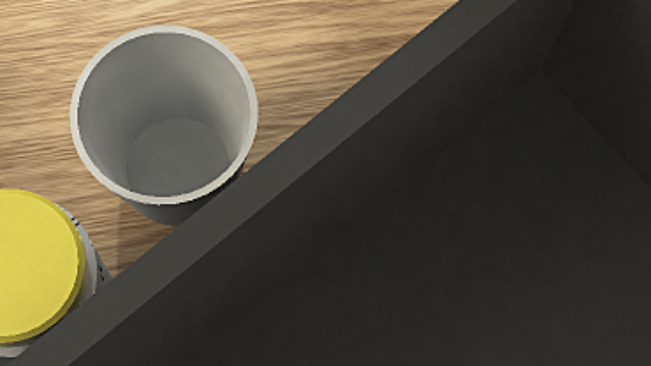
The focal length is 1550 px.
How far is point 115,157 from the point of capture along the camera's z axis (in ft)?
2.230

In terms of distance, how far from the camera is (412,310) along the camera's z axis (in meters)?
0.688

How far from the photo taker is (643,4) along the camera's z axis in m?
0.582

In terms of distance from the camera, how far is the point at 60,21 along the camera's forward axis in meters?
0.721

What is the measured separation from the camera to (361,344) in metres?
0.683

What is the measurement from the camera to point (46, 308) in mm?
553
